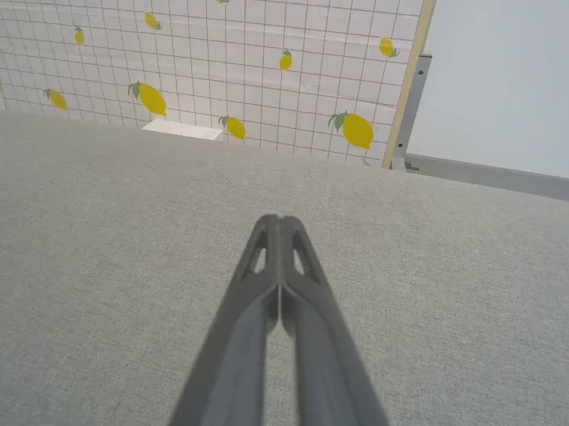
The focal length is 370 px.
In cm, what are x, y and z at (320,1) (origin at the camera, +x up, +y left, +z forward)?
(46.0, -8.0, 77.7)

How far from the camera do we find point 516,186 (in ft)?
3.565

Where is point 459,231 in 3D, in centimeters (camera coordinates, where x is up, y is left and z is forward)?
(-1.8, -17.2, 37.1)

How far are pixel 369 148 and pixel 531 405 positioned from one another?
2.514ft

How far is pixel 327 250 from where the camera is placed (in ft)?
1.081

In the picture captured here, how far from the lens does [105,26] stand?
2.985 feet

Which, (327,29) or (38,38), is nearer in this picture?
(327,29)

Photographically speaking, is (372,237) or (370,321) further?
(372,237)

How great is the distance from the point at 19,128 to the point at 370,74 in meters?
0.700

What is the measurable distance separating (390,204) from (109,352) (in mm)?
293

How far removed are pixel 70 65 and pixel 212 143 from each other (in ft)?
2.584

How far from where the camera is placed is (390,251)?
0.335m

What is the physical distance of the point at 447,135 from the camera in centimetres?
105.7

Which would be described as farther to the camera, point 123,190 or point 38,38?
point 38,38

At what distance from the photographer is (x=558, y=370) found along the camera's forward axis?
25.9cm

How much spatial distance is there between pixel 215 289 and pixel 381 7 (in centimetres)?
73.0

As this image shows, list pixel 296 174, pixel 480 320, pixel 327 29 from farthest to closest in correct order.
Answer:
pixel 327 29
pixel 296 174
pixel 480 320

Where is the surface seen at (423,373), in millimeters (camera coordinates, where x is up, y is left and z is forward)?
(-103, -90, 248)

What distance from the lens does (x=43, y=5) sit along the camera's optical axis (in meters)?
0.909

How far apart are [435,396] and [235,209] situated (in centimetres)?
22.3

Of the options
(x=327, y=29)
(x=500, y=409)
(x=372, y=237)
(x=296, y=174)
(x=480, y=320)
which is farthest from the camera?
(x=327, y=29)

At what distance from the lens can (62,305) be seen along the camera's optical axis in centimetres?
26.3

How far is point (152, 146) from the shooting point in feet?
1.534
